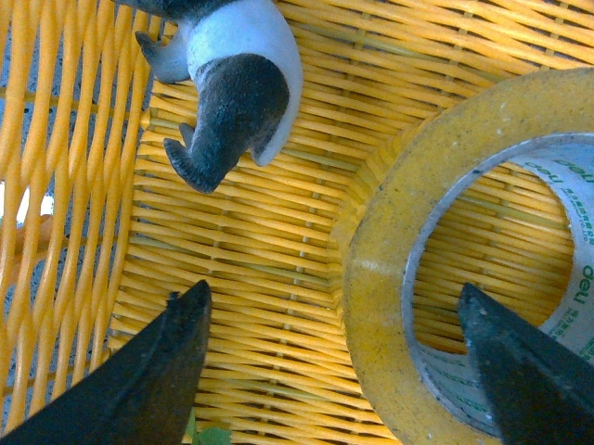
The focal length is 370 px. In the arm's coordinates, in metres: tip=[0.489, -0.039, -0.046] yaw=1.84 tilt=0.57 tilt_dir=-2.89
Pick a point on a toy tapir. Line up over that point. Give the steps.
Toy tapir: pixel (233, 83)
Spot straight below the gripper: (334, 295)
Error right in the picture ≈ -0.028 m
Error up in the picture ≈ 0.054 m
Picture right, in the arm's axes = (cos(yaw), sin(yaw)) = (cos(1.84), sin(1.84)) = (-0.266, 0.964)
Picture up, in the arm's axes = (-sin(yaw), cos(yaw)) = (-0.964, -0.266)
Move = error right * picture right + error up * picture up = -0.028 * (-0.266, 0.964) + 0.054 * (-0.964, -0.266) = (-0.045, -0.041) m
New position = tip + move = (0.489, -0.039) + (-0.045, -0.041) = (0.444, -0.080) m
Length of the move = sqrt((-0.045)^2 + (-0.041)^2) = 0.061 m
Already lined up (within 0.02 m)? 0.061 >= 0.02, so no
